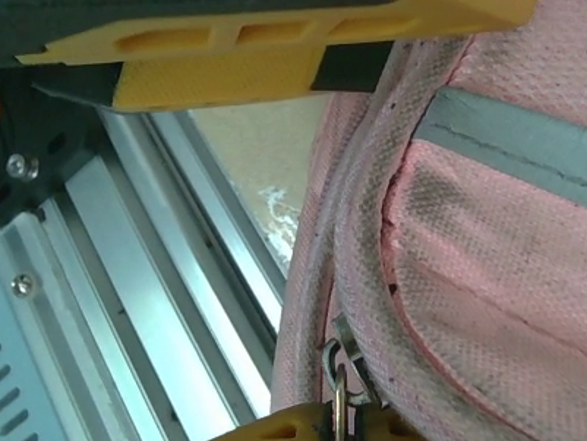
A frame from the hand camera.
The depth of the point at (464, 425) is 6.4 cm.
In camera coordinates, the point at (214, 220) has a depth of 22.3 cm.
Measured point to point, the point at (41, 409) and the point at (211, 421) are 8.2 cm apart.
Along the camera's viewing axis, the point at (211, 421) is 21.2 cm out.
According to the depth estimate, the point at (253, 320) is 21.2 cm from the camera.
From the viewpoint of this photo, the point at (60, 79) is 12.0 cm away.
